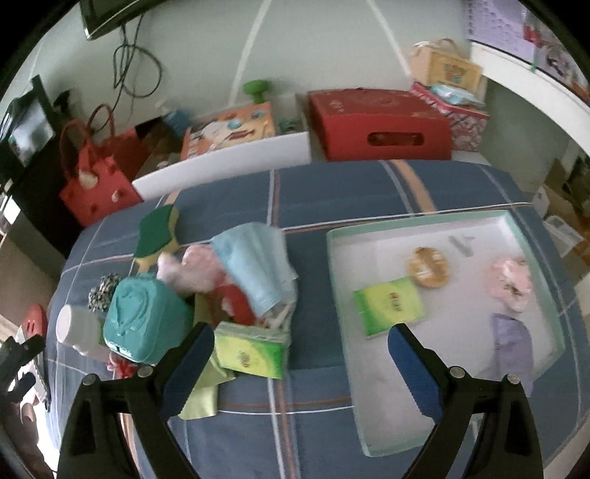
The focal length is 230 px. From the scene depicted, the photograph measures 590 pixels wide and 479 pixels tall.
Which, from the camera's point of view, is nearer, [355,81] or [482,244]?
[482,244]

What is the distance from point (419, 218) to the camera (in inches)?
9.46

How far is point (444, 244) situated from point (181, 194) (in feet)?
1.46

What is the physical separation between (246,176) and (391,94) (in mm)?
492

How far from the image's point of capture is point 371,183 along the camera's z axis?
0.33 m

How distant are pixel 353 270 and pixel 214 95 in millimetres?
647

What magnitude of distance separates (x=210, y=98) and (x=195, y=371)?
28.41 inches

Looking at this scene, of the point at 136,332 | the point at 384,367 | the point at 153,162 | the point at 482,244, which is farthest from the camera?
the point at 153,162

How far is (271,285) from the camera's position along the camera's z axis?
204 millimetres

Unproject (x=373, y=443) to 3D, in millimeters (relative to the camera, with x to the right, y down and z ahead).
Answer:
(68, 167, 147)

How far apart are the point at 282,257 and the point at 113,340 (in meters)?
0.19

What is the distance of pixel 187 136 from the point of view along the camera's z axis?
0.46 metres

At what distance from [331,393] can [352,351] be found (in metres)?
0.05

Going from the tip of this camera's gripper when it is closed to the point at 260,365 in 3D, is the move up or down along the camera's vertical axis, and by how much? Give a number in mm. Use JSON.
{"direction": "down", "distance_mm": 55}

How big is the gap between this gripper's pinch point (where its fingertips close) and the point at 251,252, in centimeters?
10.3

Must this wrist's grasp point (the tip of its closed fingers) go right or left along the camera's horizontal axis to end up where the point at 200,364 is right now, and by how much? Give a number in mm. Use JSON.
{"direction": "left", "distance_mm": 45}

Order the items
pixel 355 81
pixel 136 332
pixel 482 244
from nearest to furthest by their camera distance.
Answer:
pixel 136 332, pixel 482 244, pixel 355 81

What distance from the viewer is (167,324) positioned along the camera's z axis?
173mm

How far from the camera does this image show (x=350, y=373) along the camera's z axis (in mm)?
172

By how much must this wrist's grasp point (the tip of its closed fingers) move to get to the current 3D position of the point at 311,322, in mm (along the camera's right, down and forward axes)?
(12, 27, 94)

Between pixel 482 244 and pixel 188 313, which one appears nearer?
pixel 188 313

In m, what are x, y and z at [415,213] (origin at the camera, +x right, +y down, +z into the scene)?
(0.164, -0.065, 0.283)

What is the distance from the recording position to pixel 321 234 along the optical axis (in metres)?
0.28

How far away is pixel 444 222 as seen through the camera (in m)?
0.25

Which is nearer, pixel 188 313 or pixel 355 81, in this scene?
pixel 188 313

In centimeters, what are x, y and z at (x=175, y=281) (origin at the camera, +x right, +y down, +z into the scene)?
(-12.8, 2.2, 20.9)

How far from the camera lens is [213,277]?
0.22 meters
